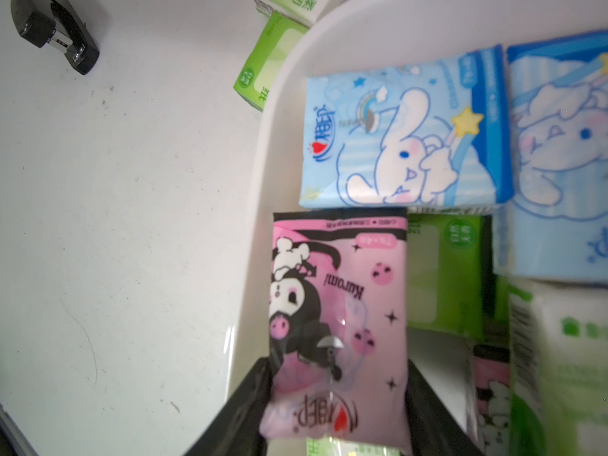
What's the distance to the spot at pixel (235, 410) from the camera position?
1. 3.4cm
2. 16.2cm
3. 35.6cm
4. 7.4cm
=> 4
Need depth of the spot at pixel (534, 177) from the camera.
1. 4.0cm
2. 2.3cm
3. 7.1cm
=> 3
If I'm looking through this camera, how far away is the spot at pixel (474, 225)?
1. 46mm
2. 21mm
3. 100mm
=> 3
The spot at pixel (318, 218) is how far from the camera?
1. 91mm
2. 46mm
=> 1
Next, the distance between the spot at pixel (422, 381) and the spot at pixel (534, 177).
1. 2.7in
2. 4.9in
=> 1
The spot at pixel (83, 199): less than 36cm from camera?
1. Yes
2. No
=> 1
